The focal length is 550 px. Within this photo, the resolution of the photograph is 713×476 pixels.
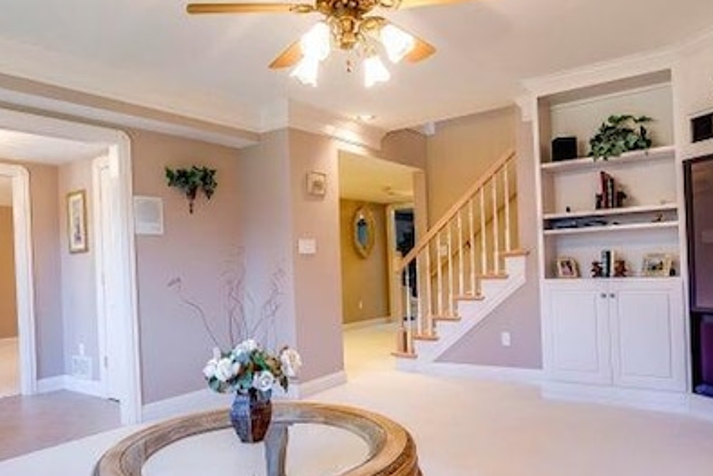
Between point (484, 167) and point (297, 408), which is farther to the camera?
point (484, 167)

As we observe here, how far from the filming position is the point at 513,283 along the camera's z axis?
499 centimetres

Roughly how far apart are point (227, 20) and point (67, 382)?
4042mm

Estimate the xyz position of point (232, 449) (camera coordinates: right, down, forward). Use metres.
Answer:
(-0.48, 0.82, 2.08)

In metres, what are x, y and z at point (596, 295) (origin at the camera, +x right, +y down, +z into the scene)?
(1.80, 0.44, 4.24)

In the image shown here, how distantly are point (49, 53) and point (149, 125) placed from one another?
90 centimetres

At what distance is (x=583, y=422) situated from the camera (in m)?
3.74

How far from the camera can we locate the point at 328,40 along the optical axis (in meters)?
2.44

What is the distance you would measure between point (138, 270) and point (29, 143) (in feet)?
5.20

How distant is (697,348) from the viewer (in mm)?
3831

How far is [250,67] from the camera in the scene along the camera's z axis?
3.78 m

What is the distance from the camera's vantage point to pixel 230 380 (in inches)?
80.5

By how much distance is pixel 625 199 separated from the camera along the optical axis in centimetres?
448

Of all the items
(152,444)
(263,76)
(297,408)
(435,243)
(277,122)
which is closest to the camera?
(152,444)

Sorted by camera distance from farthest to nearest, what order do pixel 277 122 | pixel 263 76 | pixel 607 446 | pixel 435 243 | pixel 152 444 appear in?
pixel 435 243
pixel 277 122
pixel 263 76
pixel 607 446
pixel 152 444

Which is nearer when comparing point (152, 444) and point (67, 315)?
point (152, 444)

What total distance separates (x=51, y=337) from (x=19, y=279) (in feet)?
2.09

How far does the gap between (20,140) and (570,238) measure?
4631 mm

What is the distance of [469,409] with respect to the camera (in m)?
4.12

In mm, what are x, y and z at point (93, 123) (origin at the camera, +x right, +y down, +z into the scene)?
(-1882, -808, 3880)

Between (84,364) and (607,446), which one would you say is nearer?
(607,446)

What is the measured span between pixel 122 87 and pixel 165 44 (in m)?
0.67

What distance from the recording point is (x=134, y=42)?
328 cm
